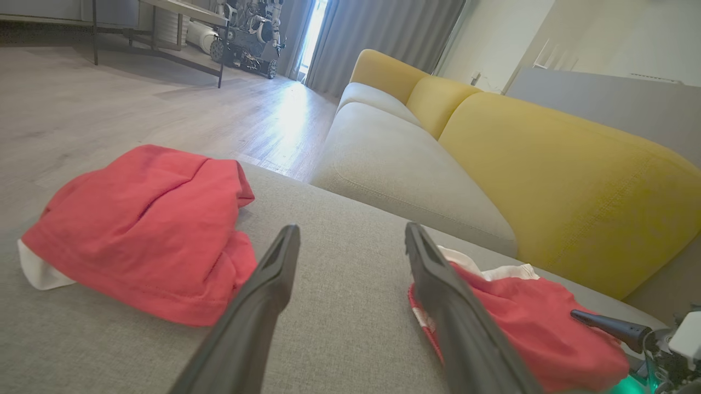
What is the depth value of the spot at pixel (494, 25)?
Its depth is about 2.080 meters.
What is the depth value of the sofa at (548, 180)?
Its depth is about 0.727 meters.
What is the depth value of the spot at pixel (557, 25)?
Its depth is about 1.482 meters.
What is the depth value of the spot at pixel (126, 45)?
Its depth is about 2.018 meters.
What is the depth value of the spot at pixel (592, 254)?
Its depth is about 0.624 meters.
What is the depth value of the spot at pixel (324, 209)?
Its depth is about 0.381 meters.
